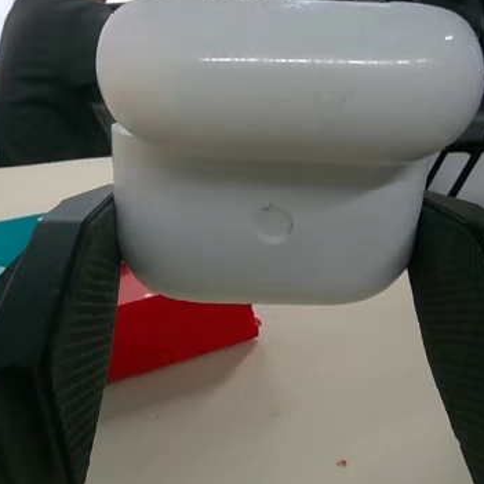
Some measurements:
The real-world width of the case is close to 49 mm.
The case has a depth from the camera of 77 mm.
